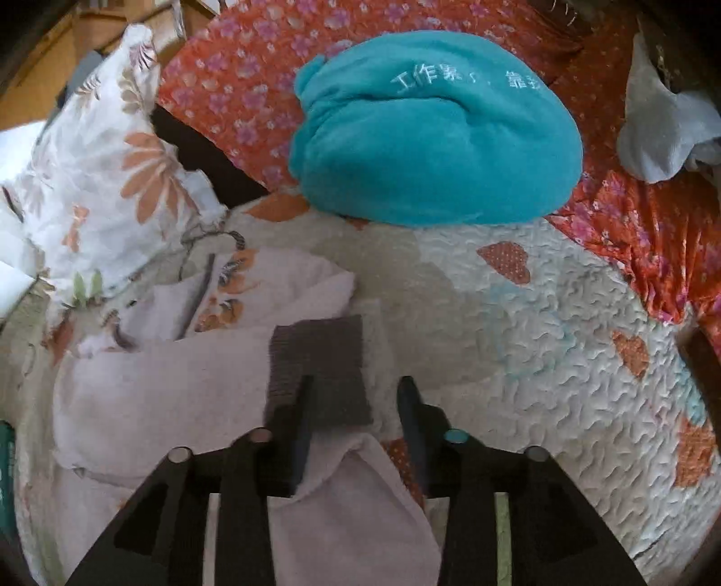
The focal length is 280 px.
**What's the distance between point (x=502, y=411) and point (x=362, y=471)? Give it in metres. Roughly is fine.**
0.11 meters

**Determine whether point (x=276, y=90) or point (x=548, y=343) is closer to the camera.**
point (x=548, y=343)

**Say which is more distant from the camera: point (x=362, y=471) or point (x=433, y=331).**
point (x=433, y=331)

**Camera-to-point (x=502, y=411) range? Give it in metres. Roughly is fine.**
0.17 meters

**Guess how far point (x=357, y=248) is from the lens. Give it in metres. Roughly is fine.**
0.28 meters

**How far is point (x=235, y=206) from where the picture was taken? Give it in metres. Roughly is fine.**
0.40 meters

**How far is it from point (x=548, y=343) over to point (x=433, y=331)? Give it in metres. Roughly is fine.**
0.11 meters

